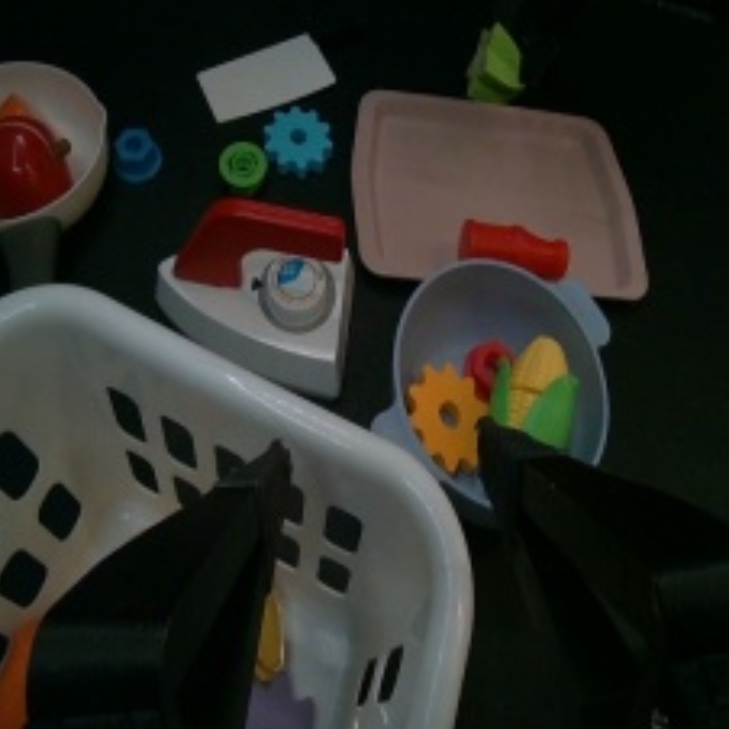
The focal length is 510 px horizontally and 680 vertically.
I need to know if pixel (333, 24) is closer than 20 cm to the camera.
[A] No
[B] Yes
Answer: A
From the camera, how far is pixel (430, 417)?
[A] 29 cm
[B] 18 cm
[C] 48 cm
Answer: A
What's the z-distance of pixel (662, 269) from the camera?
[A] 39 cm
[B] 27 cm
Answer: A
In three-dimensional space, how far apart are pixel (169, 149) and pixel (130, 375)?
[A] 21 cm
[B] 11 cm
Answer: A
What depth would a depth sensor at the camera report for pixel (169, 149)?
[A] 62 cm
[B] 39 cm
Answer: B
Find the depth of pixel (179, 79).
[A] 42 cm
[B] 17 cm
[C] 26 cm
Answer: A
Q: distance between pixel (388, 185) and pixel (430, 417)?
[A] 10 cm
[B] 26 cm
[C] 16 cm
Answer: C
